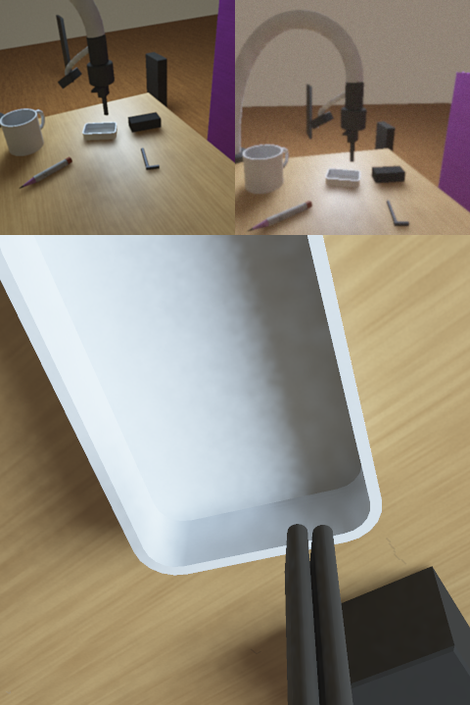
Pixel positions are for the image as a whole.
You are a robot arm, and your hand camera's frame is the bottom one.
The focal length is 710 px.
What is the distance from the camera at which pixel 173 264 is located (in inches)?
5.64

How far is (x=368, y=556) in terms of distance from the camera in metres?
0.188

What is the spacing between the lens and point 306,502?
0.172m

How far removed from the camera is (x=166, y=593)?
0.199 meters

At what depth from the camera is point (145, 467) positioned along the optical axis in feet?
0.562

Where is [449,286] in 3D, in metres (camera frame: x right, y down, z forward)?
(0.045, -0.038, 0.146)

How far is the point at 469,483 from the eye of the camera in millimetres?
174

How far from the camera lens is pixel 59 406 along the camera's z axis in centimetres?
16.6

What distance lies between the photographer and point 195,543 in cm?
17.1

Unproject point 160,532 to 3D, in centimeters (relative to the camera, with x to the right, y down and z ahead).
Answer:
(-1.8, 1.5, 17.4)
